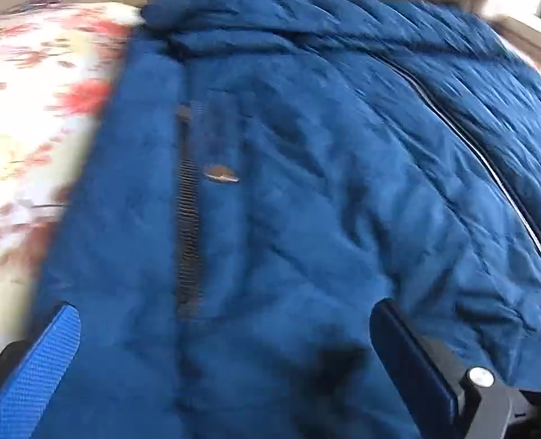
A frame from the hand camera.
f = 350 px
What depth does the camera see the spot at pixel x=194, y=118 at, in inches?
8.7 inches
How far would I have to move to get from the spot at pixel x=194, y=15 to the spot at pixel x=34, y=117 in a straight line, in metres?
0.191 metres
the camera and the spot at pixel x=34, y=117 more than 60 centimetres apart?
no
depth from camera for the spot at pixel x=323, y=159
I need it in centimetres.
19.0 centimetres
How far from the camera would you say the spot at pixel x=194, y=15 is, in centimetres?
31.5 centimetres
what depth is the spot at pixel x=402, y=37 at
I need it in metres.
0.340 metres
